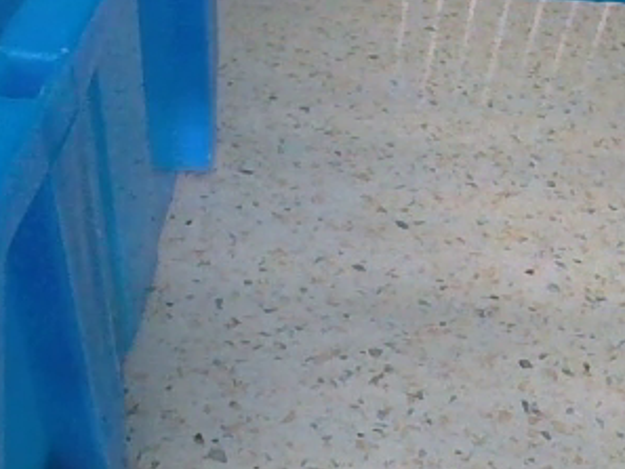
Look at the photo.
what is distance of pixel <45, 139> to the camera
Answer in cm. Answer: About 11.1 centimeters.
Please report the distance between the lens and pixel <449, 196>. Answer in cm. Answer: It's about 28.8 centimeters away.
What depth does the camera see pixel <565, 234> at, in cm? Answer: Around 27.5 centimeters.
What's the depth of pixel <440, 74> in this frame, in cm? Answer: 35.1 centimeters from the camera.
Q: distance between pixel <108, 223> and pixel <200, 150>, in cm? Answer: Straight line: 11.0 centimeters.
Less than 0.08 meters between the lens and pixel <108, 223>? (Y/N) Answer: N
